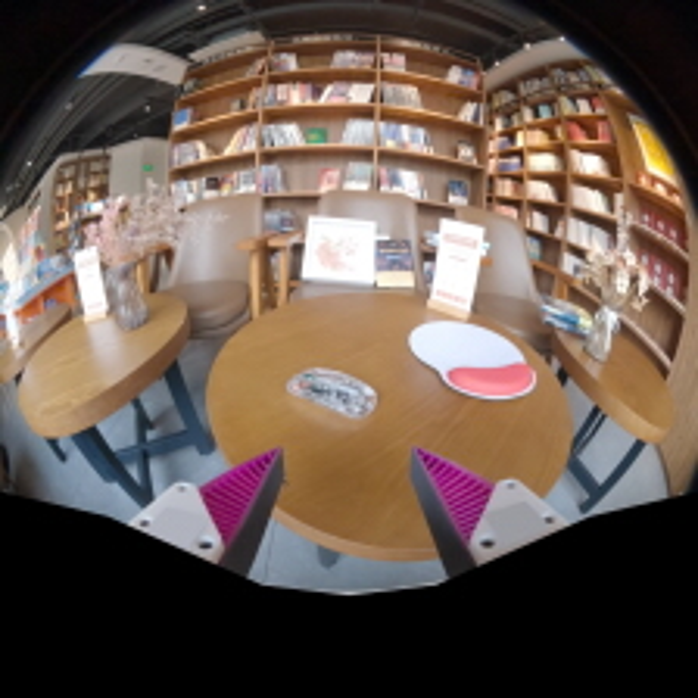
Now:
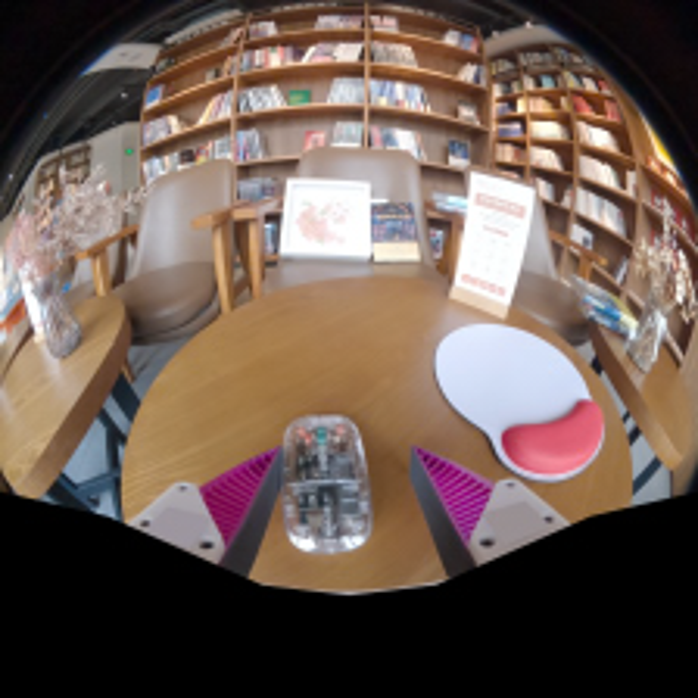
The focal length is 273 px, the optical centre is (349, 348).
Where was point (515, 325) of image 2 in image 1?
[473, 323]
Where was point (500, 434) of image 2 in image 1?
[447, 370]
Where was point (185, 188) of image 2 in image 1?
[221, 215]
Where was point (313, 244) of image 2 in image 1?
[328, 271]
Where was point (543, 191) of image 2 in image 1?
[537, 223]
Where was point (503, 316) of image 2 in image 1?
[465, 318]
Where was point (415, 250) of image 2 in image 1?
[411, 278]
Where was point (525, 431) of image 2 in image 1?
[467, 371]
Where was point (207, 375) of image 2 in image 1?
[267, 338]
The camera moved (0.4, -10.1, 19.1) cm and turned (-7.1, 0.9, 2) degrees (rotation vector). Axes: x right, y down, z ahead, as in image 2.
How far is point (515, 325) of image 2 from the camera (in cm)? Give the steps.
Match in image 1: (473, 323)
Lens distortion: too large to triangulate
Estimated depth ≈ 38.4 cm
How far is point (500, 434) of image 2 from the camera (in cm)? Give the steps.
Match in image 1: (447, 370)
Lens distortion: too large to triangulate
Estimated depth ≈ 22.0 cm
